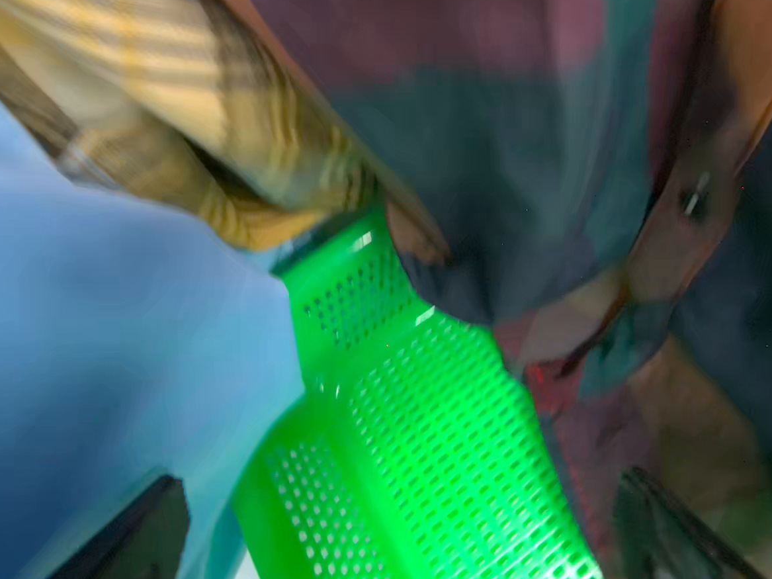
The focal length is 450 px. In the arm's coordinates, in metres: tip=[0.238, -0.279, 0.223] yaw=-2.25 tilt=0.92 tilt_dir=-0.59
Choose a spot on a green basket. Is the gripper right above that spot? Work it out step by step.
Green basket: at (415, 538)
Spot straight below the gripper: (435, 477)
Error right in the picture ≈ -0.015 m
Error up in the picture ≈ -0.033 m
Picture right, in the arm's axes = (cos(yaw), sin(yaw)) = (cos(-2.25), sin(-2.25)) = (-0.628, -0.778)
Picture up, in the arm's axes = (-sin(yaw), cos(yaw)) = (0.778, -0.628)
Move = error right × picture right + error up × picture up = -0.015 × (-0.628, -0.778) + (-0.033) × (0.778, -0.628) = (-0.016, 0.032) m
New position = tip + move = (0.238, -0.279) + (-0.016, 0.032) = (0.222, -0.247) m
Length of the move = √((-0.016)² + 0.032²) = 0.036 m
Lined up (within 0.02 m)? 0.036 ≥ 0.02, so no
